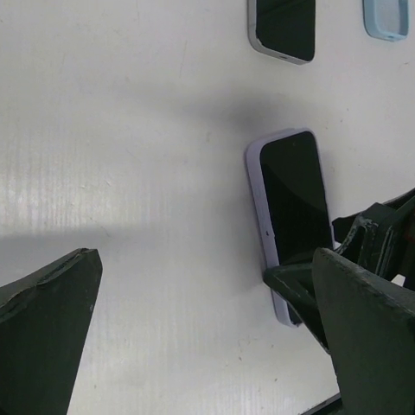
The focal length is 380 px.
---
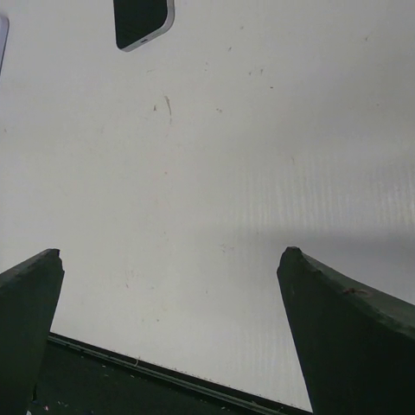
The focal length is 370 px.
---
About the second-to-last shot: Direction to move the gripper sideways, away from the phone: left.
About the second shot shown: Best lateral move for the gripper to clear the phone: right.
